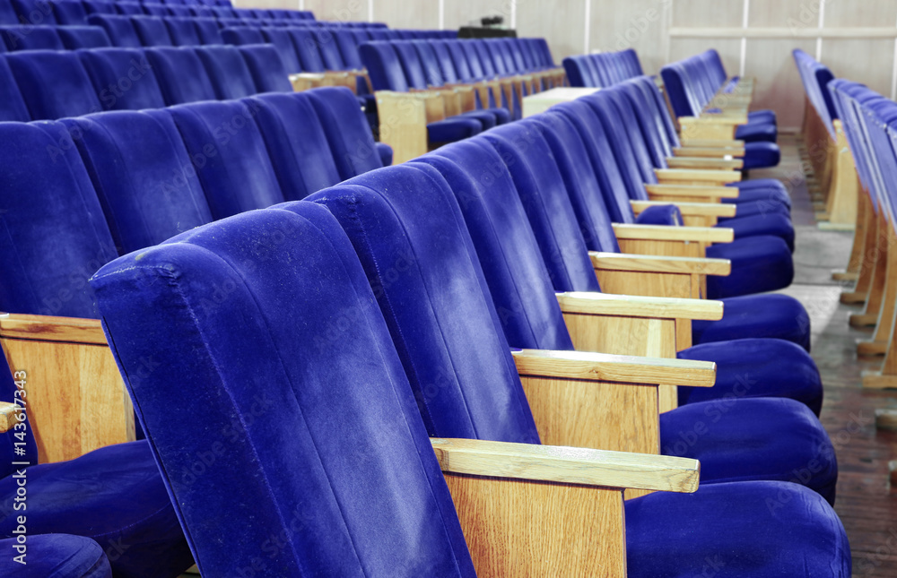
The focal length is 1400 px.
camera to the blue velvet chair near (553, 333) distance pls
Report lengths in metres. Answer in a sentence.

The picture puts the blue velvet chair near (553, 333) at a depth of 2.45 meters.

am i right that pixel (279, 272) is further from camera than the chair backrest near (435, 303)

nope

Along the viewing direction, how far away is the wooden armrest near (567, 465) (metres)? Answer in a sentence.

Judging by eye, the wooden armrest near (567, 465) is 1.84 meters from the camera.

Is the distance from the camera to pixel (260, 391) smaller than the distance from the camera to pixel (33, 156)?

yep

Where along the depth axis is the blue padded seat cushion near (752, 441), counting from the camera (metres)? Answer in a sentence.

From where the picture was taken, the blue padded seat cushion near (752, 441) is about 2.36 meters away.

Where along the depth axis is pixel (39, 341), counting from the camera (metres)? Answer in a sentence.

From where the picture was taken, pixel (39, 341) is about 2.32 meters away.

